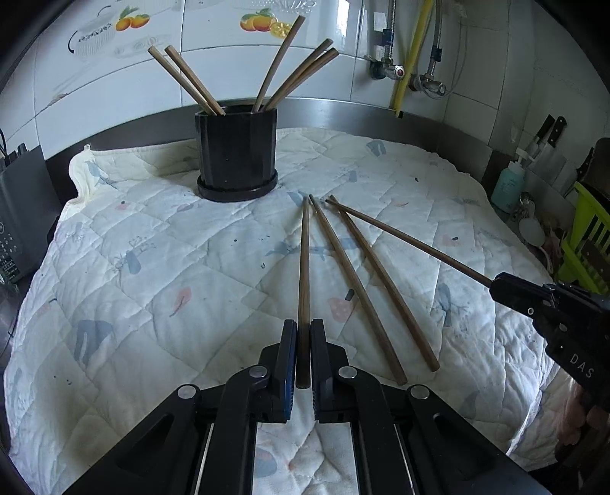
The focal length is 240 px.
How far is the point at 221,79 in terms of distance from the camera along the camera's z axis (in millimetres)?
286

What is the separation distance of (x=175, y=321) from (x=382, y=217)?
0.244 meters

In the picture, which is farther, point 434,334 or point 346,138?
point 346,138

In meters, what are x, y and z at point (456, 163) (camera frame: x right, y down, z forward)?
(0.407, -0.272, 0.493)

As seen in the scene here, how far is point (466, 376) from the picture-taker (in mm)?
131

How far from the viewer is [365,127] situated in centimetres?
42.0

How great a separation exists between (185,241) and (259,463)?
200mm

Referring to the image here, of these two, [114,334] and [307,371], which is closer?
[307,371]

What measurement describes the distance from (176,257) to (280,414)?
0.178 metres

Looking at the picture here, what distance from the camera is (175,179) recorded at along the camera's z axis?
30.7 cm

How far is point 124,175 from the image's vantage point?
0.288 metres

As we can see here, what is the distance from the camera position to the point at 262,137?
0.778 feet

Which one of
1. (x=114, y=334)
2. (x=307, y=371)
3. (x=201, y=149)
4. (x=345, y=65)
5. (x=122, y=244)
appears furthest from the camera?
(x=345, y=65)

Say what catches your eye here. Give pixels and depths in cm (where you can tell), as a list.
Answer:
- black holder [236, 156]: 23.8 cm
- green rack [589, 244]
- white quilted cloth [153, 289]: 16.4 cm

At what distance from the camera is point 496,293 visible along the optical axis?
0.417 feet

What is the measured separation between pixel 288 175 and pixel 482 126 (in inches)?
20.48

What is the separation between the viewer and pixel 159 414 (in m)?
0.052

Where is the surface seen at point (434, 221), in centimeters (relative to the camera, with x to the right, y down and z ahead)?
(17.6, -5.9, 28.1)
